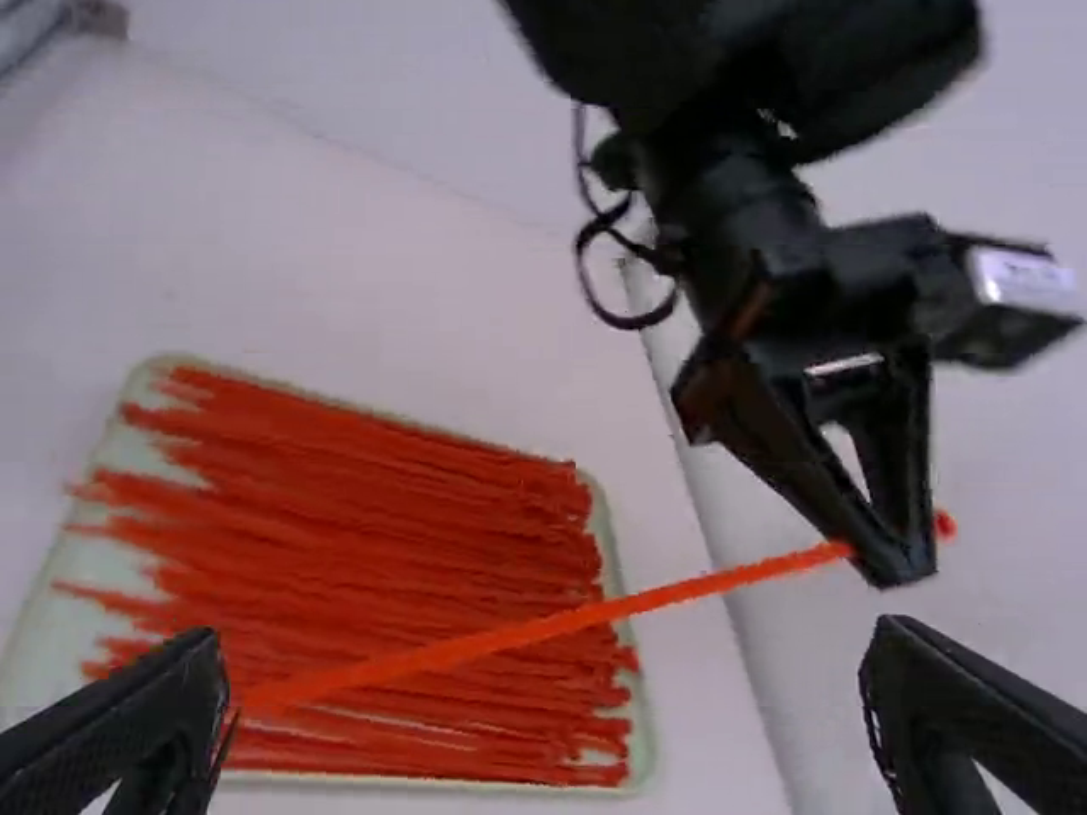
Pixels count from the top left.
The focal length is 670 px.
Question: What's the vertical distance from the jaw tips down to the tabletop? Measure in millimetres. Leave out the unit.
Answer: 295

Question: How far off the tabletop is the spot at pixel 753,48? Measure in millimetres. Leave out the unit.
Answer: 355

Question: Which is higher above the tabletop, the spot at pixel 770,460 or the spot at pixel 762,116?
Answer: spot at pixel 762,116

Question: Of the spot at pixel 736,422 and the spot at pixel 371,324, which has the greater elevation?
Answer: spot at pixel 736,422

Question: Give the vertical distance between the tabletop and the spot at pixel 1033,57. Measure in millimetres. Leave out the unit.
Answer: 435

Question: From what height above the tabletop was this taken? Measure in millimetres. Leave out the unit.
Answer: 373

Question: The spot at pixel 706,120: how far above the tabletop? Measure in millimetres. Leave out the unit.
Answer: 328

